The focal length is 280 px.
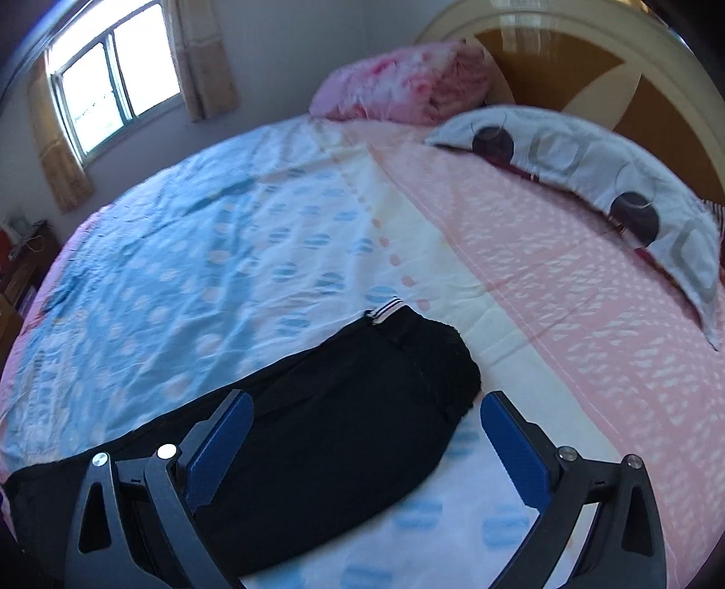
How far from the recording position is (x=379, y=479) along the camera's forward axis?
0.517 ft

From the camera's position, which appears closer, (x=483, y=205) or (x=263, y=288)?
(x=263, y=288)

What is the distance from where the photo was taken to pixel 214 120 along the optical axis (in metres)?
1.32

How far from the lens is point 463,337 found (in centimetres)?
22.0

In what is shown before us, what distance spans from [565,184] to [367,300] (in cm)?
36.9

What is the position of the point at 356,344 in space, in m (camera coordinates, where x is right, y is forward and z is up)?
(-0.007, 0.228, -0.027)

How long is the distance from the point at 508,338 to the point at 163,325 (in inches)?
14.29

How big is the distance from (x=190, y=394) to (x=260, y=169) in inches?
19.45

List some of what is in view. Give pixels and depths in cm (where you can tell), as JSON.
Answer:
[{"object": "patterned pillow", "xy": [589, 168]}, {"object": "folded pink blanket", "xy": [403, 82], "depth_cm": 56.4}, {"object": "headboard", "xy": [567, 55]}]

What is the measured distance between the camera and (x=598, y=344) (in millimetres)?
181

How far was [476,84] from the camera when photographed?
1.946 feet

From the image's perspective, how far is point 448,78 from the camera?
1.786 ft

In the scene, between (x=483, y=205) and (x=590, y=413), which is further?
(x=483, y=205)

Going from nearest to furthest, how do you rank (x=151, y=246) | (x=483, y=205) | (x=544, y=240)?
(x=544, y=240), (x=483, y=205), (x=151, y=246)

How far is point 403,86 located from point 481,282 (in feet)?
2.17

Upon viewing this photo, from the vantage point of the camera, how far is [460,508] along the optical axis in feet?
0.44

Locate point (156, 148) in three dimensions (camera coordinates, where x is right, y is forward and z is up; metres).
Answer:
(-1.428, 1.258, 1.115)

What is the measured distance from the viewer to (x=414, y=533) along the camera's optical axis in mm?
128
